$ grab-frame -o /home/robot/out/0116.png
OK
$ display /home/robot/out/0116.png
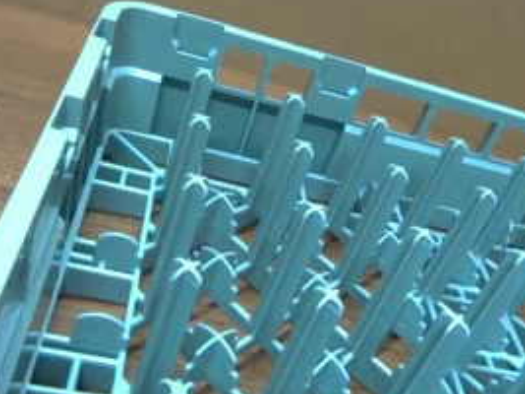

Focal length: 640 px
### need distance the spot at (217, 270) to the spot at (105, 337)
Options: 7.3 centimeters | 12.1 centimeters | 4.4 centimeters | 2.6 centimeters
7.3 centimeters

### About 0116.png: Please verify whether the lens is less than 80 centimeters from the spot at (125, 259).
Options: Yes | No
Yes

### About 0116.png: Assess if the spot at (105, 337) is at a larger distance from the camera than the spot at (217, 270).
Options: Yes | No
No

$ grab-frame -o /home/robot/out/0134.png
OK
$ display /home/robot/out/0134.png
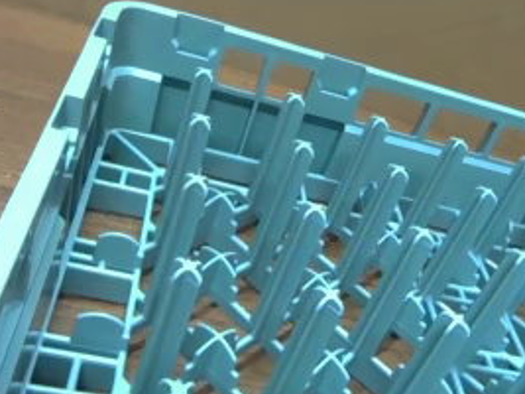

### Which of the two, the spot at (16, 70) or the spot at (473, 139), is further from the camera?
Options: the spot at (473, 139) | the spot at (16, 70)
the spot at (473, 139)

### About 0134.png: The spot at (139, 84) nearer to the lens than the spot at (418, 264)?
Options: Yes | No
No

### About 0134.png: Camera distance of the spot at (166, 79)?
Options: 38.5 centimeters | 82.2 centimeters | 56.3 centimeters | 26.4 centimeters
38.5 centimeters

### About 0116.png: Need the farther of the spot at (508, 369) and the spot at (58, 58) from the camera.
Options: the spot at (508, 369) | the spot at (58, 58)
the spot at (58, 58)

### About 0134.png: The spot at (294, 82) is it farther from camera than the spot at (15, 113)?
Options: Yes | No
Yes

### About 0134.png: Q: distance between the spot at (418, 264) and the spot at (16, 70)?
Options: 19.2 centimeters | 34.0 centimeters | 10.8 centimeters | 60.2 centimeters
34.0 centimeters

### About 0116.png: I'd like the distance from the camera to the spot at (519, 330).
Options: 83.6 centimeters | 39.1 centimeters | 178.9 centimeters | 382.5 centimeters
39.1 centimeters

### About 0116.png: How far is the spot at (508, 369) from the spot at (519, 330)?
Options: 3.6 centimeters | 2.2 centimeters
3.6 centimeters

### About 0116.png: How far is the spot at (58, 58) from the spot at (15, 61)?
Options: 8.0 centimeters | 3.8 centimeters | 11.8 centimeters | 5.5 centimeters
3.8 centimeters

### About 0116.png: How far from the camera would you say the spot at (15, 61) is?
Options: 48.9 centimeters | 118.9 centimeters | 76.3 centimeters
48.9 centimeters

